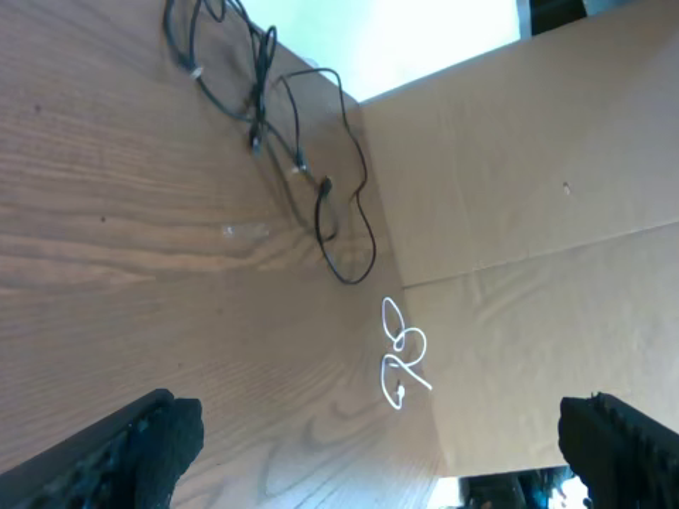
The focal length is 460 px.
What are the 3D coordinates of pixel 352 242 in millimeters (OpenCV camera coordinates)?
(25, -20, 789)

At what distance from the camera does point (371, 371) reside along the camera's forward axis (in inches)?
28.56

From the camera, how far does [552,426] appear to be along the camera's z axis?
33.47 inches

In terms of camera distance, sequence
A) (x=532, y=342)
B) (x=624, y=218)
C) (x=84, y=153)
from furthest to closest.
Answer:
(x=532, y=342) > (x=624, y=218) > (x=84, y=153)

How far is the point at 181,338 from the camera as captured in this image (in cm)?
40.3

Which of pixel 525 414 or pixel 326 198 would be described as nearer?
pixel 326 198

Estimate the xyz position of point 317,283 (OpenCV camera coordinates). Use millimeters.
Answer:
(-28, 40, 639)

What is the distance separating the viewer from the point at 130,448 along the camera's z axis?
0.081 metres

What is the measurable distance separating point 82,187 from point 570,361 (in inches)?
32.53

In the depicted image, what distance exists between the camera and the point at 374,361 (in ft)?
2.448

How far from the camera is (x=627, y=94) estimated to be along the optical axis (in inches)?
30.30

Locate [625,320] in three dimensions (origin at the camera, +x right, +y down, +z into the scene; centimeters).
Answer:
(52.5, 12.1, 78.9)

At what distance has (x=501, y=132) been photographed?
866mm

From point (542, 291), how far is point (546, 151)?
0.267 metres

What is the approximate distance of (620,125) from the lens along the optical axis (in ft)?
2.550

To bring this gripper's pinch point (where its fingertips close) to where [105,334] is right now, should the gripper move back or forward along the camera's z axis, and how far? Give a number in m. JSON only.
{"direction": "forward", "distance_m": 0.246}

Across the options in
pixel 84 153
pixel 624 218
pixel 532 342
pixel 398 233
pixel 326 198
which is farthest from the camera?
pixel 398 233

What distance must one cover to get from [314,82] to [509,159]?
393 millimetres

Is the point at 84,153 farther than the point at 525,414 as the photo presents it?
No

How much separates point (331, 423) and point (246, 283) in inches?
8.60

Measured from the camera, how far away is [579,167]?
810 millimetres

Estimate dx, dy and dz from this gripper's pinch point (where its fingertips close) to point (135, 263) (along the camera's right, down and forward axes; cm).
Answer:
(-16.9, -2.6, 28.5)

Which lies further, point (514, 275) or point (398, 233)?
point (398, 233)

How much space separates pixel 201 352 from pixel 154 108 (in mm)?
229

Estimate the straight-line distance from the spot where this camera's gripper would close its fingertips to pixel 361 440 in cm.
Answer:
59.0

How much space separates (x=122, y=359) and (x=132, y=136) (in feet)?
0.619

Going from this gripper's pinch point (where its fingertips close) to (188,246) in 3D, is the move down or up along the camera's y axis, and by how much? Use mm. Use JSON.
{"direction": "up", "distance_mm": 41}
